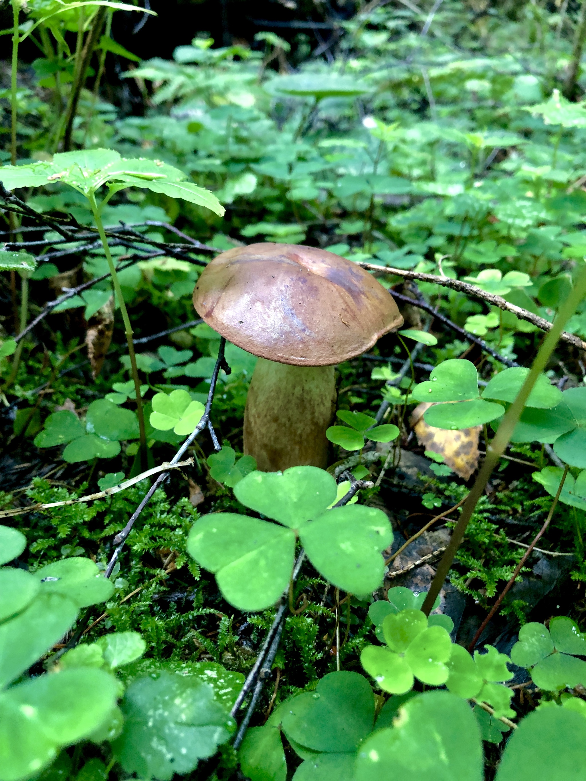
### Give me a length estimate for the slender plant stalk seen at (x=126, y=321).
~9.7 cm.

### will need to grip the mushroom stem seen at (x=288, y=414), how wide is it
~3.8 cm.

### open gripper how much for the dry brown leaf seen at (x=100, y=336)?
~1.3 cm.

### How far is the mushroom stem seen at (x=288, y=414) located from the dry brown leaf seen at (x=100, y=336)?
~11.6 cm.

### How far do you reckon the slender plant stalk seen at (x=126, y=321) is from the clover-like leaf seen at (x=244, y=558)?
~10.8 cm.

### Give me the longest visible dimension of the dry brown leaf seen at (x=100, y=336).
~4.4 cm.

